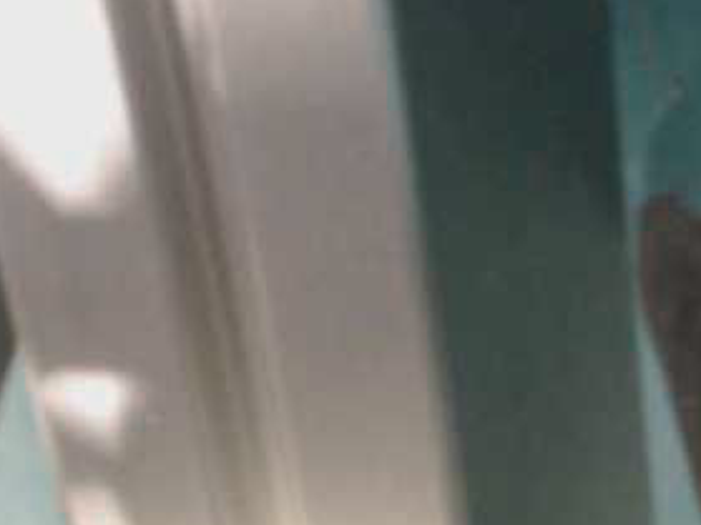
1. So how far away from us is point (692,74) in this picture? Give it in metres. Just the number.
0.164
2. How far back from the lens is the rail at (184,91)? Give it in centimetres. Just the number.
11.8
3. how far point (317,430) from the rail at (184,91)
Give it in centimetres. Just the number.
2.7
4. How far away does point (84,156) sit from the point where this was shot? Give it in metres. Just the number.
0.118
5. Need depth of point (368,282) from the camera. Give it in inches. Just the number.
4.6
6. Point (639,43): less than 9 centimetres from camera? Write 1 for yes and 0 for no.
0
